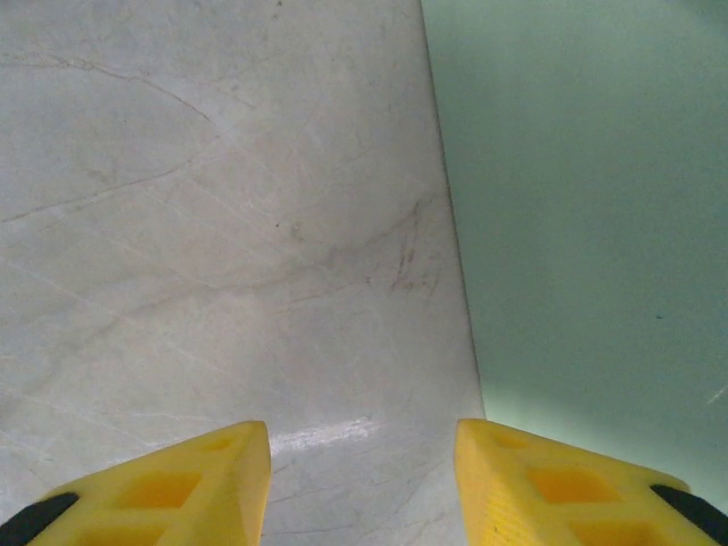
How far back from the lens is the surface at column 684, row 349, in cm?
12.9 cm
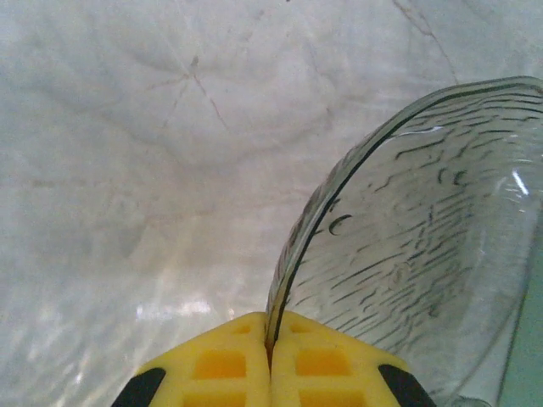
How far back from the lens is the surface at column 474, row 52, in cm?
11.6 cm
